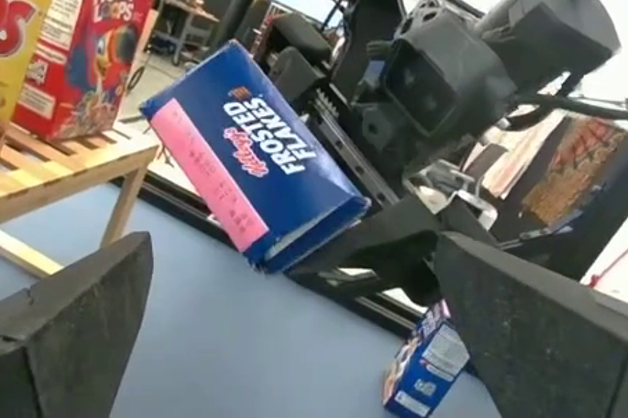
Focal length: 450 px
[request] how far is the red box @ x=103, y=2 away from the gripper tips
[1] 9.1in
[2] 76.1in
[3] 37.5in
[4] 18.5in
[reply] 1
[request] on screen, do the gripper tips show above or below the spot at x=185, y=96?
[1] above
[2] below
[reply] 2
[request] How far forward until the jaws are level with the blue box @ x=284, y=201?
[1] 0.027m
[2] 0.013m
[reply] 1
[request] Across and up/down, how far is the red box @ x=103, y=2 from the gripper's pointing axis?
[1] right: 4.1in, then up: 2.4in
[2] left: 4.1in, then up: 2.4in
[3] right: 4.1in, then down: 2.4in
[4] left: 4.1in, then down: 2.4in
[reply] 2
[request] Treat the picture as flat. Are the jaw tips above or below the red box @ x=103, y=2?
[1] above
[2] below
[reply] 2
